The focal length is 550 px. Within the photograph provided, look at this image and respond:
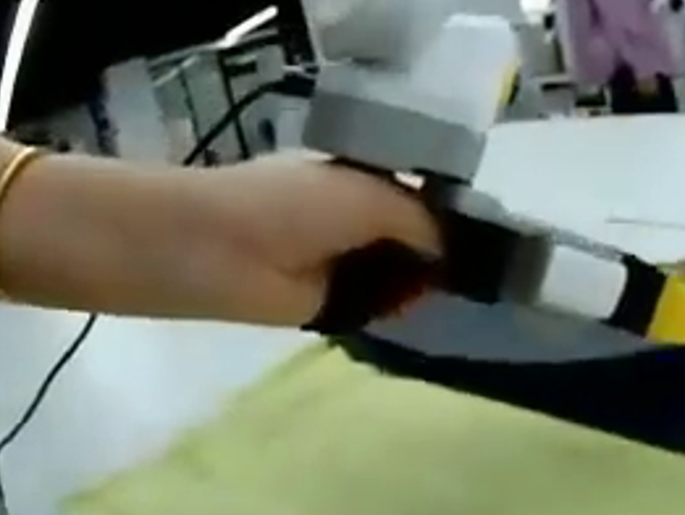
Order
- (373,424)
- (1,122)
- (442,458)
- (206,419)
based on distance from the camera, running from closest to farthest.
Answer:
1. (442,458)
2. (373,424)
3. (206,419)
4. (1,122)

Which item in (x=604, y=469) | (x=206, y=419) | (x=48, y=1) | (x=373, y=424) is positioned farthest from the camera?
(x=48, y=1)

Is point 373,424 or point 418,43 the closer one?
point 418,43

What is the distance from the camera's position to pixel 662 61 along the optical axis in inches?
62.97

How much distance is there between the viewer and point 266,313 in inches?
7.45

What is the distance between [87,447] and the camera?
383 millimetres

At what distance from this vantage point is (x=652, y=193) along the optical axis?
533mm

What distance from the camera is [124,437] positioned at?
1.256 feet

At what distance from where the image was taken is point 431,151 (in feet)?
0.564

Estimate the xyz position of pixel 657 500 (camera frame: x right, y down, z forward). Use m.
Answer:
(0.124, 0.098, 0.182)

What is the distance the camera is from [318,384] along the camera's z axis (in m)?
0.361

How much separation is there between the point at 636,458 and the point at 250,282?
0.586 ft

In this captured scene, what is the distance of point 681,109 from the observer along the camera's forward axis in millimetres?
2036

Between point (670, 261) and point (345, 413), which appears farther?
point (670, 261)

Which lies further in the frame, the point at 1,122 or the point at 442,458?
the point at 1,122

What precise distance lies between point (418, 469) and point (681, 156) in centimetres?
61.3

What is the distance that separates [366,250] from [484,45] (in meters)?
0.081

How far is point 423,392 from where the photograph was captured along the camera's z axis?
316 mm

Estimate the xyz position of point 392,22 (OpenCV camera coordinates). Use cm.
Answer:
(1.3, -7.5, 16.7)

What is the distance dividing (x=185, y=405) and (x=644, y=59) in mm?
1795

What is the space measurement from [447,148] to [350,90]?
1.46 inches

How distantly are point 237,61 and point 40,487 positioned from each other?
20.000ft

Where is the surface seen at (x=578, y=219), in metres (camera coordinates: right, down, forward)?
(0.232, -0.040, 0.516)
